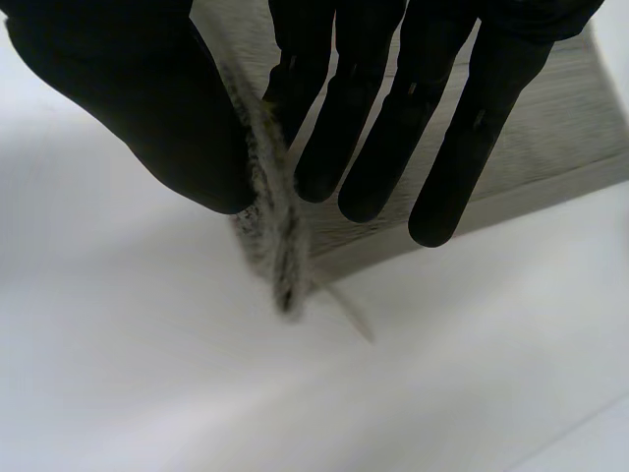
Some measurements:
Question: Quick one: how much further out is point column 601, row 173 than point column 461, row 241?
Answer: 37 mm

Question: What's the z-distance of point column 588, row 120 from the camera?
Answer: 275 mm

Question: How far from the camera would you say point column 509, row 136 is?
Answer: 254 mm

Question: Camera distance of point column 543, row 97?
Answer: 264 mm

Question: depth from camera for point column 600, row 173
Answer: 274 mm

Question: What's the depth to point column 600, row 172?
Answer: 274 mm

